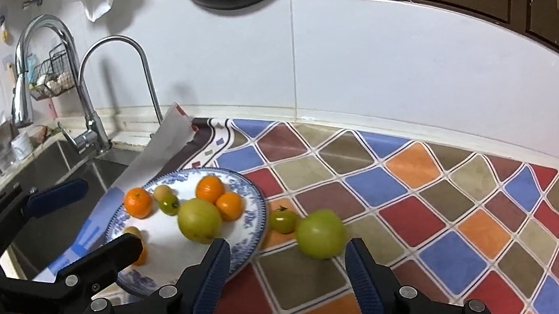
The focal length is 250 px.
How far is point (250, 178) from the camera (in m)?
0.37
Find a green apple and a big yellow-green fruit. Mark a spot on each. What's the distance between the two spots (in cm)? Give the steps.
Green apple: pixel (321, 234), depth: about 23.2 cm
Big yellow-green fruit: pixel (199, 220), depth: about 24.9 cm
Gap in the image plane: about 12.4 cm
Depth gap = 24.9 - 23.2 = 1.7 cm
Total distance = sqrt(gap in the image plane^2 + depth gap^2) = sqrt(12.4^2 + 1.7^2) = 12.5 cm
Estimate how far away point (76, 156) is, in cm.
52.5
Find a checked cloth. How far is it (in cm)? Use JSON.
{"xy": [426, 221], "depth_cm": 27.9}
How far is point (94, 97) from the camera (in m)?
0.57
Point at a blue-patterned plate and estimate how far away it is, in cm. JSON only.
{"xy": [258, 221], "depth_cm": 28.3}
